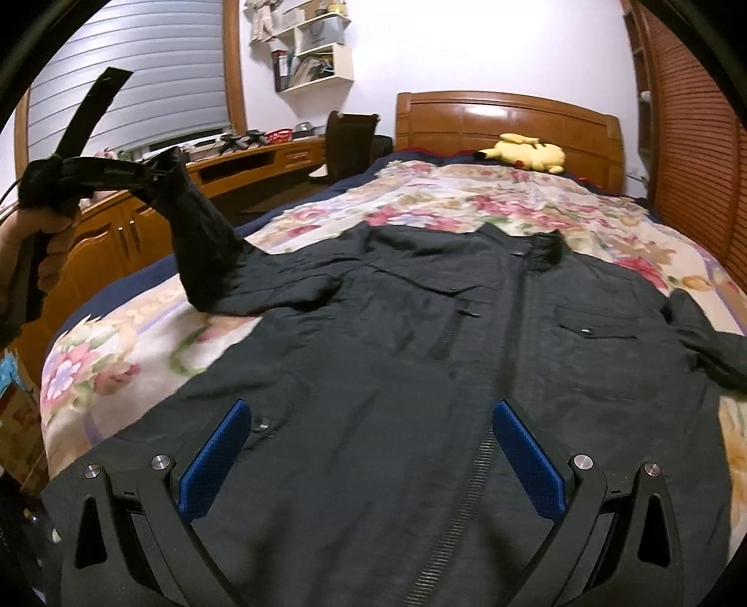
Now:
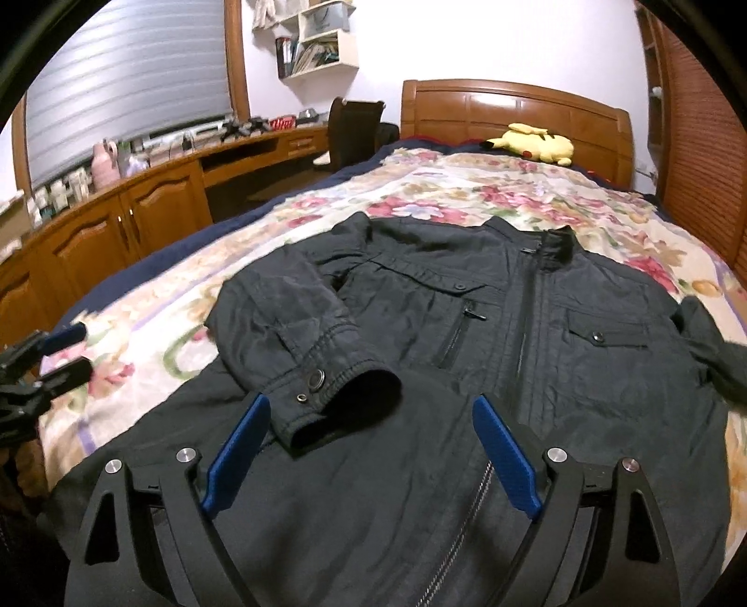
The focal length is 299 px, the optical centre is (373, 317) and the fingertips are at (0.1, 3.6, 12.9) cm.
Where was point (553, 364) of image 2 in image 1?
[543, 355]
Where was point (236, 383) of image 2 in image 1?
[243, 376]
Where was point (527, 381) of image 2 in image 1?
[519, 370]
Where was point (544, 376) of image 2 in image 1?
[535, 365]
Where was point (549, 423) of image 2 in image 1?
[542, 407]
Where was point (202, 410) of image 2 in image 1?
[209, 403]
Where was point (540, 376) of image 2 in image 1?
[532, 366]
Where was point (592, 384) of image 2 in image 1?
[583, 373]
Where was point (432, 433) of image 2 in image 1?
[430, 417]
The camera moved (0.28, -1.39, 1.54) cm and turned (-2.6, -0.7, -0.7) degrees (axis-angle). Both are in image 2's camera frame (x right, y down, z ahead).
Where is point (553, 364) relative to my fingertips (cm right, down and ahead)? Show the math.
In image 1: (543, 355)
Lens distortion: too large to triangulate
Depth by eye ~ 19.7 cm
Right of the camera ~ 13.7 cm
Down from the camera ~ 3.6 cm
From the fingertips = (right, down, depth) - fingertips = (13.7, 3.6, 19.7) - (0.1, 3.6, 12.9) = (13.6, 0.0, 6.8) cm
Is that point where the fingertips would close? no
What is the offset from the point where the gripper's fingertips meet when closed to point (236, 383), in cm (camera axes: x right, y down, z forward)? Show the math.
In image 1: (243, 376)
Lens distortion: small
Corrected for the turn = (243, 376) rotated by (2.6, 0.7, 0.7) degrees = (248, 360)
Parallax in y = 360 - 383 = -23 px
Pixels from centre = 360 - 317 = 43 px
Depth = (focal length * move down - pixels from centre * move ahead) / parallax = (299 * (-1.39) - 43 * 1.54) / (-23) = (-415.61 - 66.22) / (-23) = -481.83 / (-23) = 20.9 cm
Right of the camera ~ -10.5 cm
Down from the camera ~ 5.0 cm
From the fingertips = (right, down, depth) - fingertips = (-10.5, 5.0, 20.9) - (0.1, 3.6, 12.9) = (-10.6, 1.4, 8.0) cm
Is that point where the fingertips would close? no
